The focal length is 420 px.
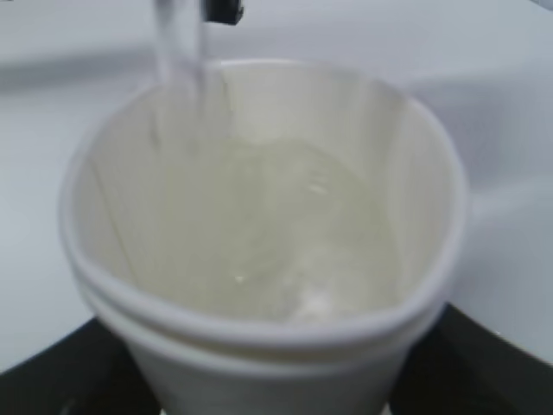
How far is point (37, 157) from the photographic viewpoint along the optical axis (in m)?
0.300

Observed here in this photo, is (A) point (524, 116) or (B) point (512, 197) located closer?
(B) point (512, 197)

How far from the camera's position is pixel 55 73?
40.2 centimetres

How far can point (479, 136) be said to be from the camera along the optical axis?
295mm

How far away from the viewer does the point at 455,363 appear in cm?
6.9

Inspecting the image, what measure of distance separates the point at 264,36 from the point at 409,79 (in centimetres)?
16.9

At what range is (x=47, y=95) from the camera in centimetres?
36.9

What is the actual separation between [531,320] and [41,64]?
45.3 cm

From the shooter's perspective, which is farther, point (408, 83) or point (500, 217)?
point (408, 83)

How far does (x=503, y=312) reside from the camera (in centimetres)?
19.1

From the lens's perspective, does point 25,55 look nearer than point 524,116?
No

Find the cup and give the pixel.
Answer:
[260, 243]

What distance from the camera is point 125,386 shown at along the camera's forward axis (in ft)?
0.242

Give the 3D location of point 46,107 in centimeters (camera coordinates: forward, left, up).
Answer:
(35.3, 19.2, 7.0)

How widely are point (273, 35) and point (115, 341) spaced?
1.386 feet

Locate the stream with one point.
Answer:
(177, 44)

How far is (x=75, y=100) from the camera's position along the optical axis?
360 mm

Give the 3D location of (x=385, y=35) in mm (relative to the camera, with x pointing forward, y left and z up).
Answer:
(436, -110, 160)

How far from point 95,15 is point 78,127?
26.3 centimetres
